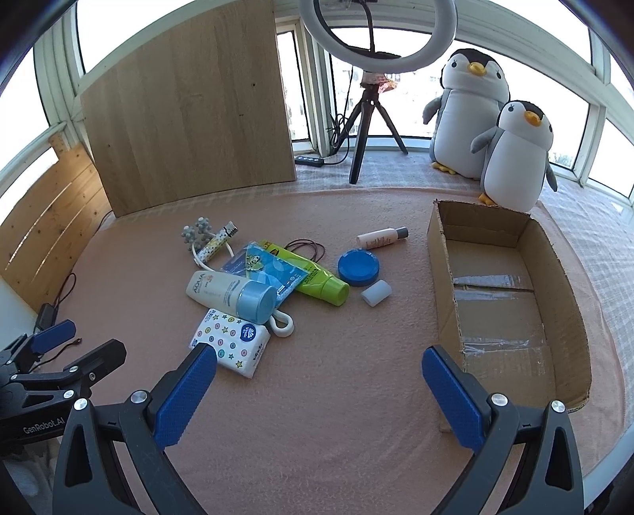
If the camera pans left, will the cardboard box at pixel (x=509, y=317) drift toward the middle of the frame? no
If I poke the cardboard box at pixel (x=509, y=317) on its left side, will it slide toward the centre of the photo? no
